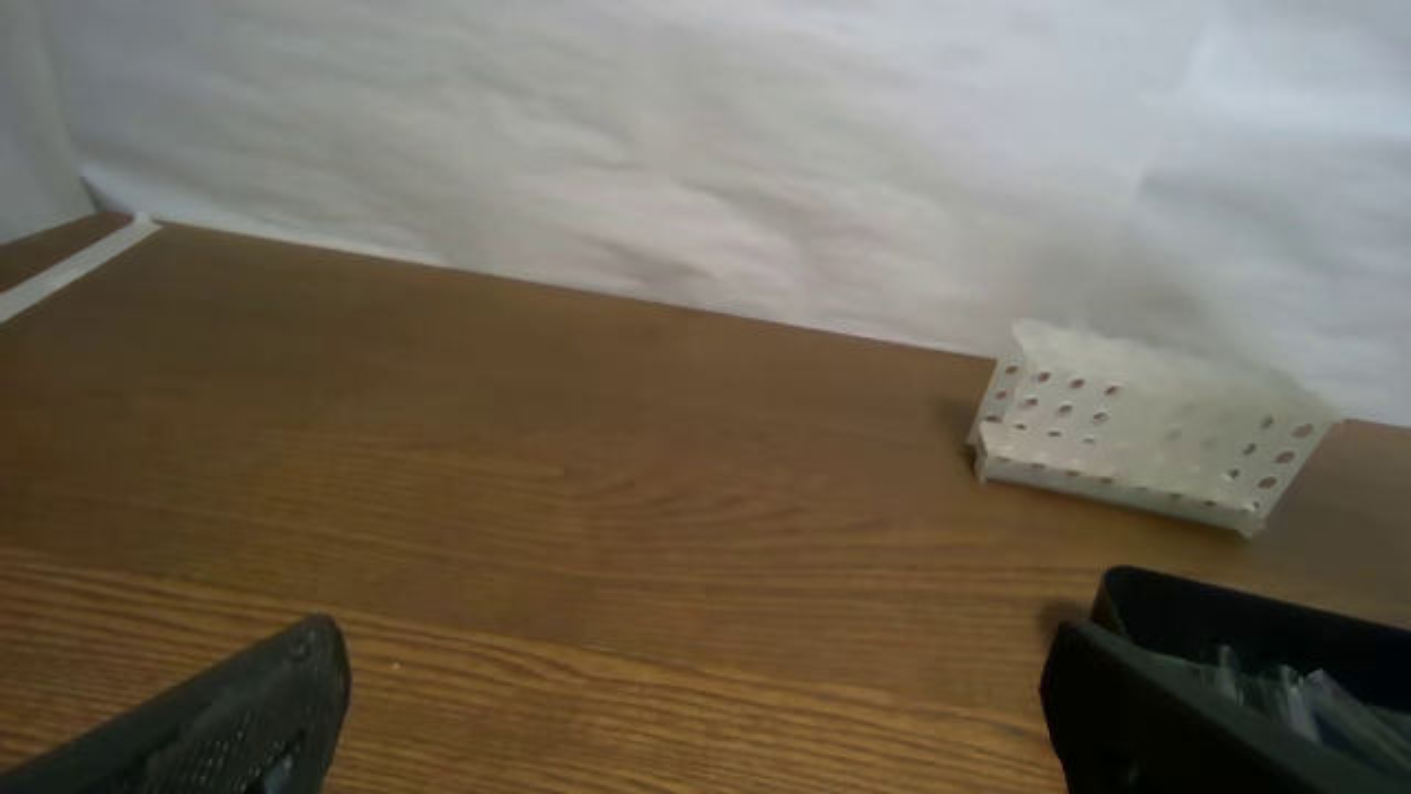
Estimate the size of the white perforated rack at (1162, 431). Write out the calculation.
Real size ≈ 19.5 cm
Edges: (986, 395), (1301, 461)
Size in pixels = √((1301 - 986)² + (461 - 395)²) = 322 px
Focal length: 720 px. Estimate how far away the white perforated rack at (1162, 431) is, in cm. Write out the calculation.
Depth = focal length × real size / size in pixels = 720 × 19.5 / 322 = 43.6 cm
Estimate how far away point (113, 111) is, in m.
0.575
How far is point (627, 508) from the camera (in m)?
0.391
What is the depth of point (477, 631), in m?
0.307
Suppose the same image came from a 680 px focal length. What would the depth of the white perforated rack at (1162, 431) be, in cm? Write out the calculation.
Depth = focal length × real size / size in pixels = 680 × 19.5 / 322 = 41.2 cm
